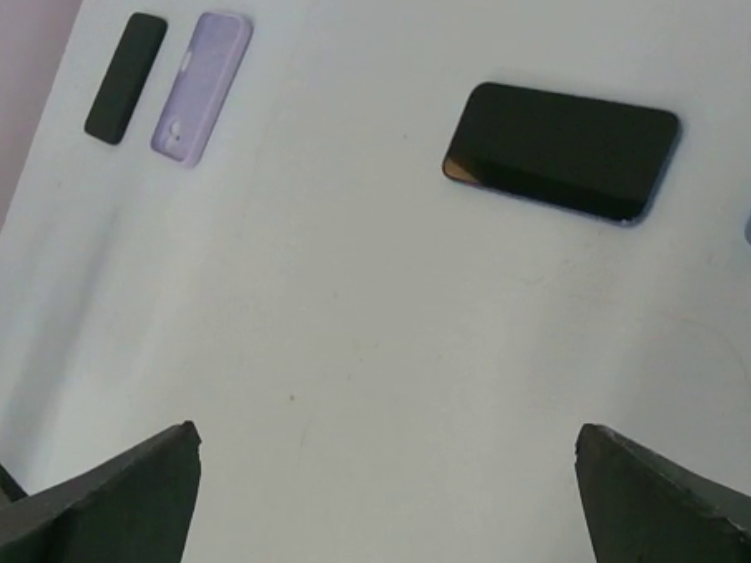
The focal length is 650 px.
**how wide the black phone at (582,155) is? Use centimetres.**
Probably around 6.9 cm.

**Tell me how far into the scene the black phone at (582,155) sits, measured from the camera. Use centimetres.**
About 39.8 cm from the camera.

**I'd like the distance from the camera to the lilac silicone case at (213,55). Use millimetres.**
It's 627 mm away.

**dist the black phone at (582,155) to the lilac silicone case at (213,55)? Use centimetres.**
Straight line: 40.8 cm.

